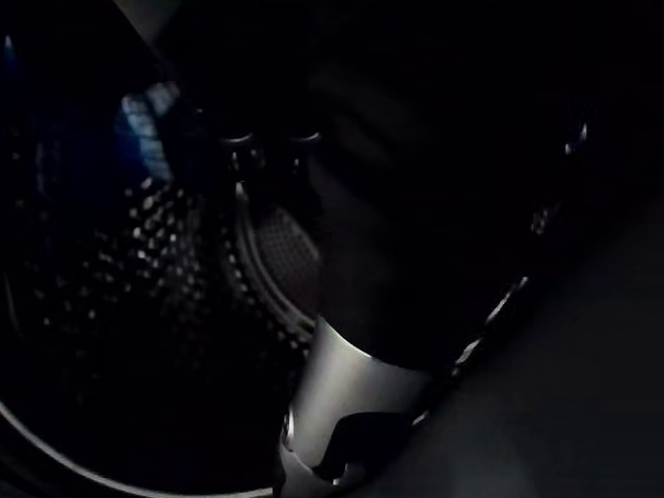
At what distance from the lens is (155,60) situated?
142 mm

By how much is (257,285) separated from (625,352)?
0.485 meters

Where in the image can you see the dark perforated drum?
(154, 281)

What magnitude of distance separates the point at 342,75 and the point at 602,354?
64 millimetres

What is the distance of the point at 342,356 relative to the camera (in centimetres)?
8.4

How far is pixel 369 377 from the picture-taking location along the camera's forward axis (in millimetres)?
83

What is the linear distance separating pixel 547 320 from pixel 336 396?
0.191 ft

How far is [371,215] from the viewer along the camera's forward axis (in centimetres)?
7.2

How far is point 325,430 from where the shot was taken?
0.089 meters

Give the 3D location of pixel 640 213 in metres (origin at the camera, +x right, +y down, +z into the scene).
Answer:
(0.053, -0.006, 0.053)

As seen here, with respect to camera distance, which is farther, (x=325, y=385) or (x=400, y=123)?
(x=325, y=385)

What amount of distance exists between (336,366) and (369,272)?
30 mm

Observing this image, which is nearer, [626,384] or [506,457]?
[626,384]

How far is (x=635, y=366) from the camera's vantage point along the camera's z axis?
0.123 ft

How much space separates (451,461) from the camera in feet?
0.170

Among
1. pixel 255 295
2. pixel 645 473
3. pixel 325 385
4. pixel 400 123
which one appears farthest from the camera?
pixel 255 295

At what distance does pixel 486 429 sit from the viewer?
0.192ft

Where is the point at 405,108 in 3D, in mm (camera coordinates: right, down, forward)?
(15, -28, 64)
